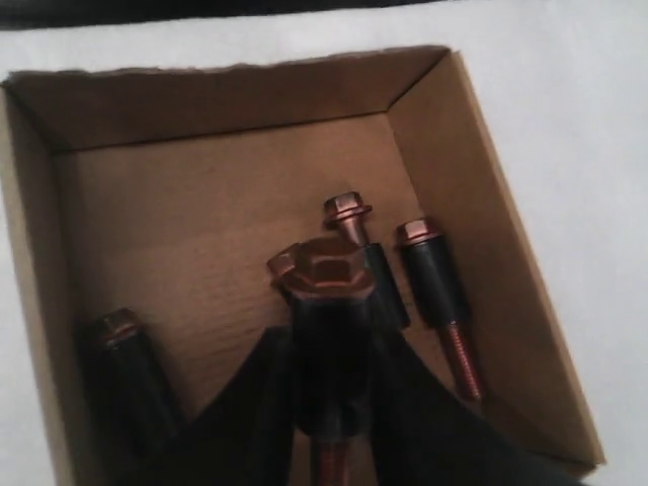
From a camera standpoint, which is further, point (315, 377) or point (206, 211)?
point (206, 211)

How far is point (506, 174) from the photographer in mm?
236

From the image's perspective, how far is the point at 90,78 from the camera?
0.447ft

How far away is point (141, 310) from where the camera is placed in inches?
6.76

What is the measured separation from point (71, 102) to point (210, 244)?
0.065 metres

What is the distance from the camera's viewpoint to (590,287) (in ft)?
0.783

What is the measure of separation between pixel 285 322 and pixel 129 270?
58 mm

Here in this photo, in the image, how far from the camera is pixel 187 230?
0.183 m

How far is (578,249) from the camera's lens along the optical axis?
0.241m

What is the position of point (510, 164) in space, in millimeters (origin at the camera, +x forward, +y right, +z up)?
(239, 88, 27)

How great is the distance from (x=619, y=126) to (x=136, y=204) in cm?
24.4

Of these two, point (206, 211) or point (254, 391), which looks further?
point (206, 211)

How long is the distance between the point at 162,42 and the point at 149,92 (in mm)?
55

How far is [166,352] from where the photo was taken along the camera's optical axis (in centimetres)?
17.1

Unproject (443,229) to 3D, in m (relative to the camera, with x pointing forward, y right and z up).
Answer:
(0.201, 0.048, -0.003)

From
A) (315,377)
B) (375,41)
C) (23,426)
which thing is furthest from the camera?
(375,41)

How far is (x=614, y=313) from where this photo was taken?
240mm

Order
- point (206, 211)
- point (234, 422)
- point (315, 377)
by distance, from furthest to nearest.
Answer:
point (206, 211), point (315, 377), point (234, 422)

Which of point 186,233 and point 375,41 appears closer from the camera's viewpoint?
point 186,233

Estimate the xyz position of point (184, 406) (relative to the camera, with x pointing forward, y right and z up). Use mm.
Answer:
(170, -47, -63)

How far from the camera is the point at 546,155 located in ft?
0.810

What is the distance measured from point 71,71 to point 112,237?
2.39 inches

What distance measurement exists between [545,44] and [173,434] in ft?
0.821
